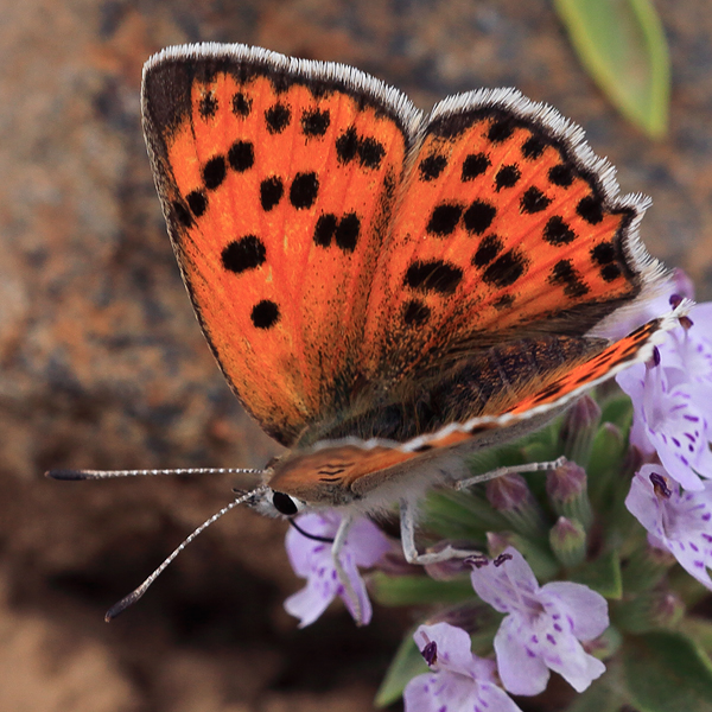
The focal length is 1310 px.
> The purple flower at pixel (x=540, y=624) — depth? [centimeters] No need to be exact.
approximately 5 cm
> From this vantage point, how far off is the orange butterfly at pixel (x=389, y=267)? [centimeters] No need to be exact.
approximately 5 cm
